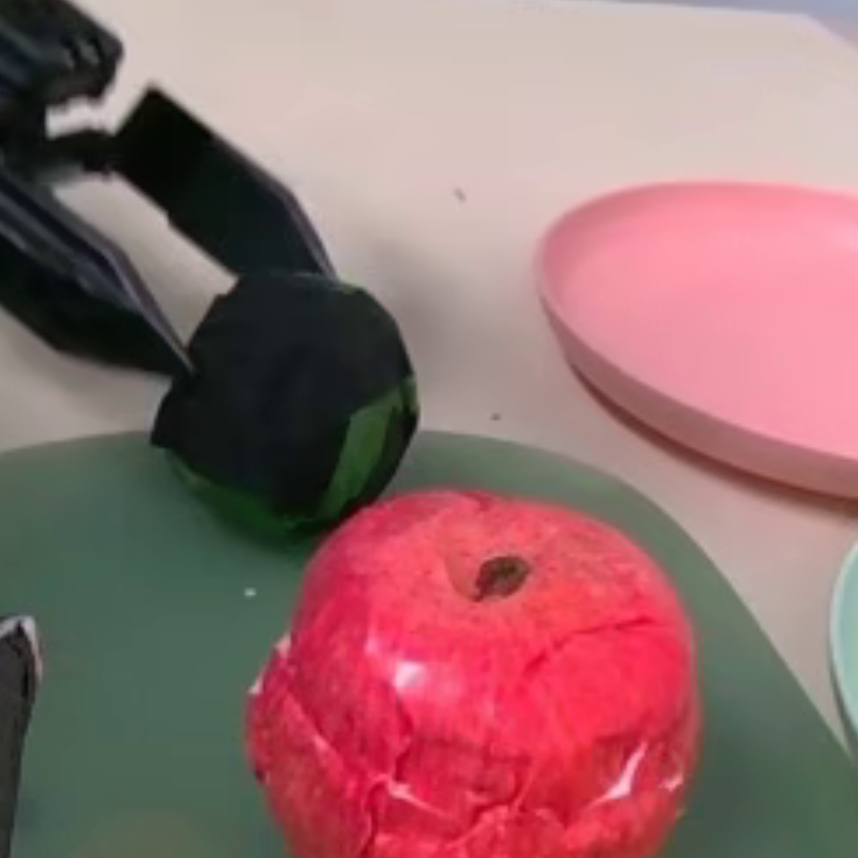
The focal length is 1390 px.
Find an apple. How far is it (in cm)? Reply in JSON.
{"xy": [478, 695], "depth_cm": 20.2}
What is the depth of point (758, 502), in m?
0.375
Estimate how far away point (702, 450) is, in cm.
38.2
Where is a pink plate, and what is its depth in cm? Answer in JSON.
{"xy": [835, 344], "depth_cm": 44.9}
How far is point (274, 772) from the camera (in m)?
0.223
